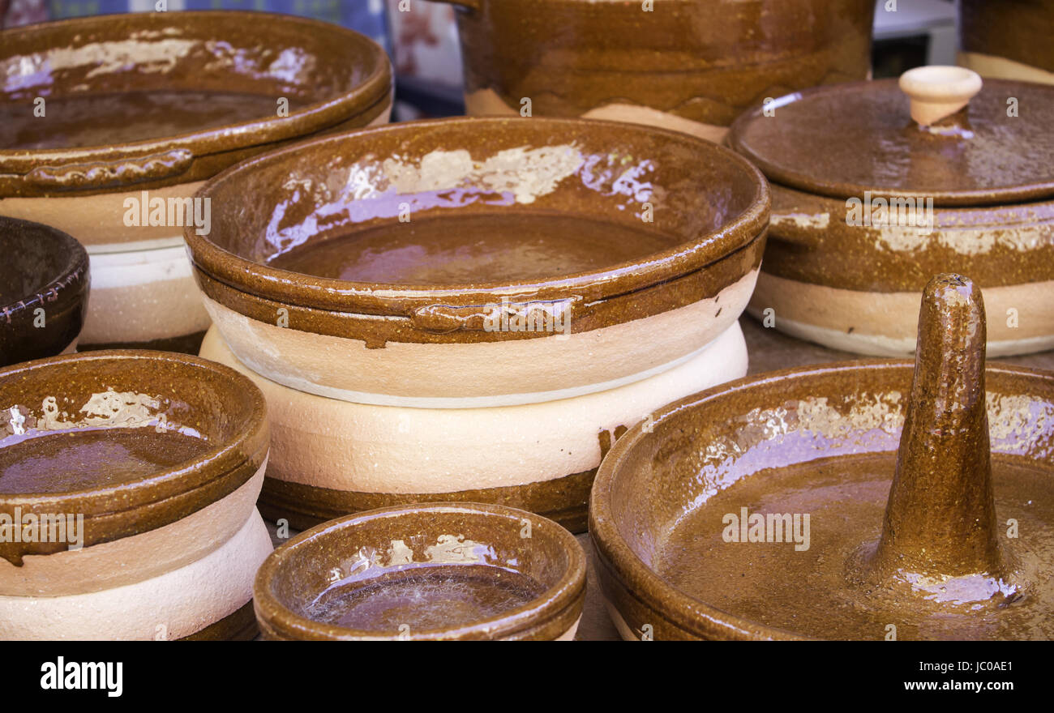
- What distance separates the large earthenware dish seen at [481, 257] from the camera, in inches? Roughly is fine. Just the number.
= 43
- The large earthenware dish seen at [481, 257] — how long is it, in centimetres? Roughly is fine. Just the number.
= 30
